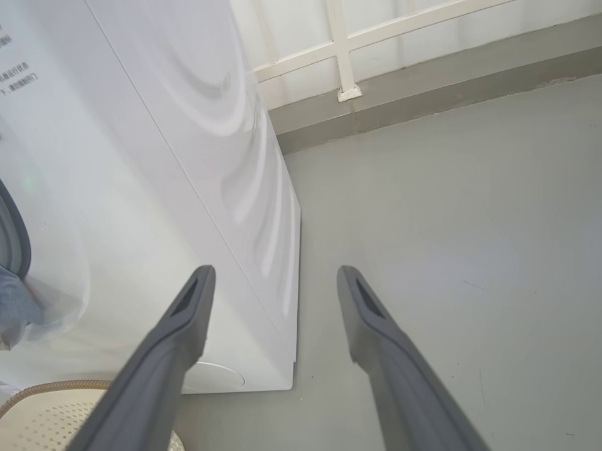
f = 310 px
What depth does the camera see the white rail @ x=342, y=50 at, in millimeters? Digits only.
827

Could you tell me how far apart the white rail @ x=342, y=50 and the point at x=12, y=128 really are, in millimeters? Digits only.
829

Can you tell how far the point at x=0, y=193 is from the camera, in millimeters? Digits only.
213

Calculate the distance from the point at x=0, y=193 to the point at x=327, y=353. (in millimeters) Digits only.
417

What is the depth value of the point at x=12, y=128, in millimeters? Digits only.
160

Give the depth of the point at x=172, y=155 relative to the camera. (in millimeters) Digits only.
223

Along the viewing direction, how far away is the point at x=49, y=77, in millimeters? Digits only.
142

